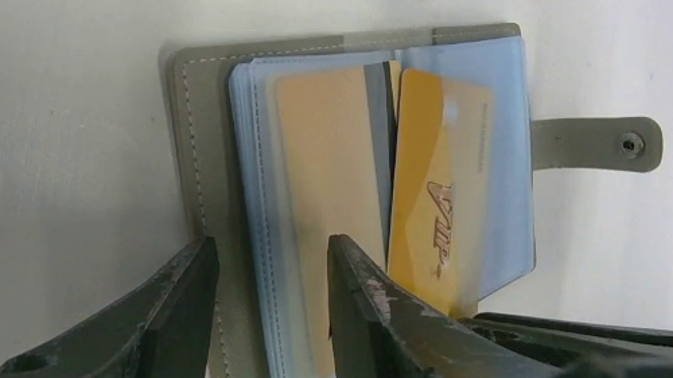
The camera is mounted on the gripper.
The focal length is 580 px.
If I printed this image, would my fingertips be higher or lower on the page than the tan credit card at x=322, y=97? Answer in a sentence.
In the image, the fingertips appear lower than the tan credit card at x=322, y=97.
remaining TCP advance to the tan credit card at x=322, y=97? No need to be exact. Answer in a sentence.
To be level with the tan credit card at x=322, y=97, the gripper must still advance 4cm.
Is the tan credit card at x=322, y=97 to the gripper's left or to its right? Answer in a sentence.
Compared with the jaws, the tan credit card at x=322, y=97 is off to the right.
